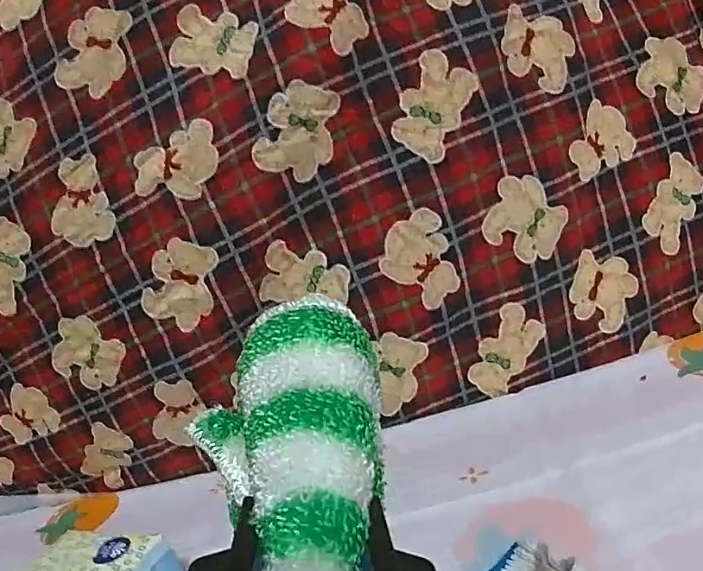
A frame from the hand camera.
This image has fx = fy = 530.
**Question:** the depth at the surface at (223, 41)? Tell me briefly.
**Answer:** The surface at (223, 41) lies at roughly 37.2 cm from the camera.

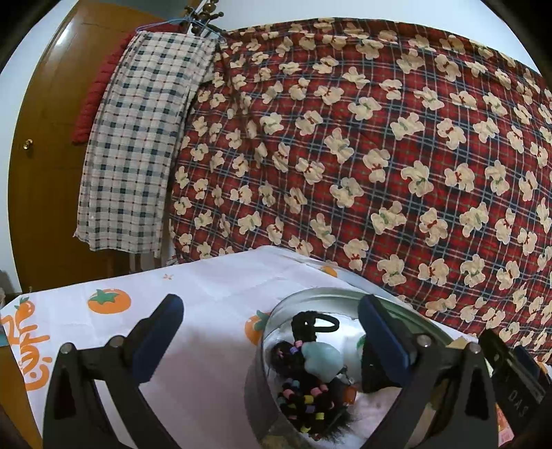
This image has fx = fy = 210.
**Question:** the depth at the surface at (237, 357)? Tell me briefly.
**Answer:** The surface at (237, 357) lies at roughly 20.2 cm from the camera.

